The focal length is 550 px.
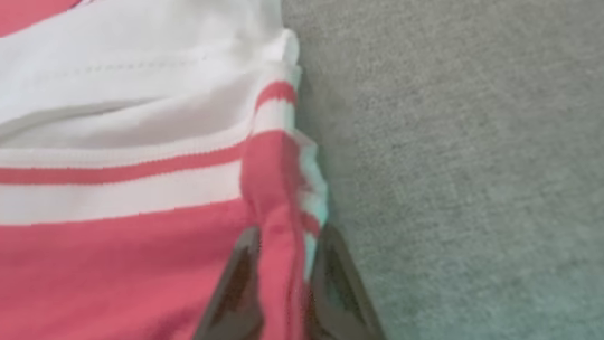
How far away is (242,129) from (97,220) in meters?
0.04

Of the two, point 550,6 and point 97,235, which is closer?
point 97,235

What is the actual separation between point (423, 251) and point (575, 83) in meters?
0.05

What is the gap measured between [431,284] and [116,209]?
64mm

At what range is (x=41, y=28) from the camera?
0.466 ft

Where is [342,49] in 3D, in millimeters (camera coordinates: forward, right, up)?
(146, 10, 31)

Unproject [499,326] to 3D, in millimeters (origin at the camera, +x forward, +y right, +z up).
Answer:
(89, 32, -25)

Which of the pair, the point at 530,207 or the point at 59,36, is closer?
the point at 530,207

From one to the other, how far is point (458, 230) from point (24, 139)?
9.5 cm

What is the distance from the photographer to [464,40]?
0.452 ft

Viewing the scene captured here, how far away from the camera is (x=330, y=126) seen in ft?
0.42

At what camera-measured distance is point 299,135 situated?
11.6cm

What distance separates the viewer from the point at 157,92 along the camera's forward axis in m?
0.12

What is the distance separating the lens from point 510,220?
101mm

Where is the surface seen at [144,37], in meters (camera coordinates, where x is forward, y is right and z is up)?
(0.134, -0.038, 0.032)

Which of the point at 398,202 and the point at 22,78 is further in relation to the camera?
the point at 22,78

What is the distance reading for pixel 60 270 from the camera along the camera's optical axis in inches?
4.19

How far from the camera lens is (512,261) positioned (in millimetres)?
96

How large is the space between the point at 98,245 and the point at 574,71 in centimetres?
10.7

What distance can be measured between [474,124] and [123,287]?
79 mm

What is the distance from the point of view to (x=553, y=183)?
10.4 cm
